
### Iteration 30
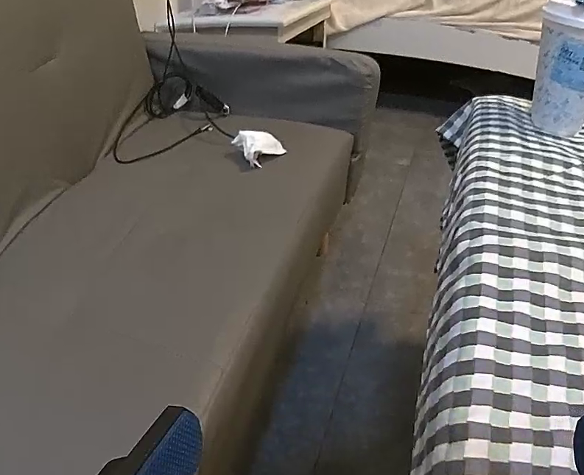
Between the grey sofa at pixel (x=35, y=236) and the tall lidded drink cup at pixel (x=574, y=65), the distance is 30.8 inches.
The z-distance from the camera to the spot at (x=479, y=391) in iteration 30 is 7.5 inches.
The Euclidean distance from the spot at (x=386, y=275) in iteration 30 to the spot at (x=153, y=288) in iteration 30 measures 22.2 inches.

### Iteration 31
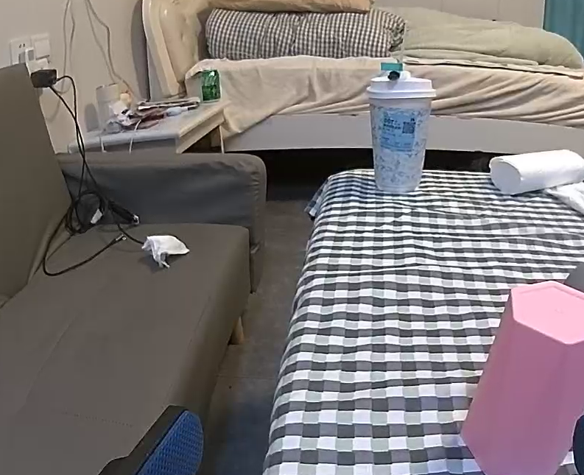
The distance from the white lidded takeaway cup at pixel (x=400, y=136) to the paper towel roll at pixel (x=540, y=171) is 7.8 inches.
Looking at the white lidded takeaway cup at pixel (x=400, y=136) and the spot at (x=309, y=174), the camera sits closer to the white lidded takeaway cup at pixel (x=400, y=136).
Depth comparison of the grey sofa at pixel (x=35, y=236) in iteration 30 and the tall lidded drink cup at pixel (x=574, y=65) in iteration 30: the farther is the grey sofa.
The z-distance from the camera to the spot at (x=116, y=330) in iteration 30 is 20.1 inches.
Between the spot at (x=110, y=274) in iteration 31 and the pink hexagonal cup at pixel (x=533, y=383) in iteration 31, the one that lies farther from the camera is the spot at (x=110, y=274) in iteration 31.
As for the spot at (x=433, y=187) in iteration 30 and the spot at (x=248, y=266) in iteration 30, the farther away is the spot at (x=433, y=187) in iteration 30.
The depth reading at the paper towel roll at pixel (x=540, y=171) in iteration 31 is 21.0 inches.
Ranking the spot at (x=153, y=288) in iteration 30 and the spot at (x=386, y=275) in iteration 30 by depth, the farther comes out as the spot at (x=386, y=275) in iteration 30.
